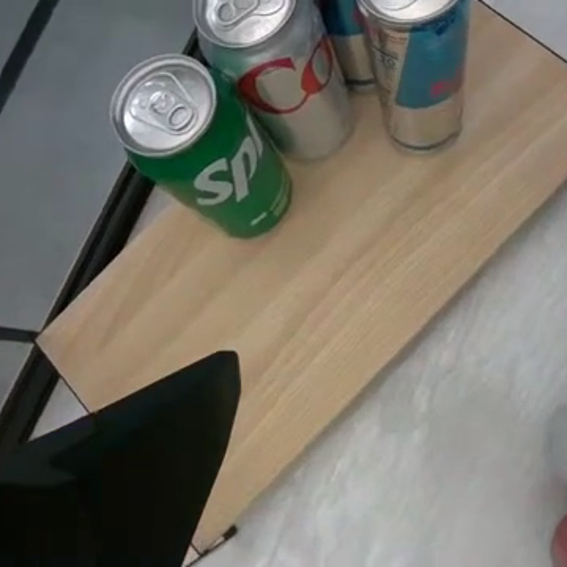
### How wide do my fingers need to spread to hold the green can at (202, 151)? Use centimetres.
Around 5.8 cm across.

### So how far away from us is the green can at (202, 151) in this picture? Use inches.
Somewhere near 9.6 in.

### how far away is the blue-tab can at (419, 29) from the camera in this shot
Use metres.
Somewhere near 0.223 m.

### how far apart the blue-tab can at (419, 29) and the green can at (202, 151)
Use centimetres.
11.5 cm

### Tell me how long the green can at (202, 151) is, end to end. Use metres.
About 0.121 m.

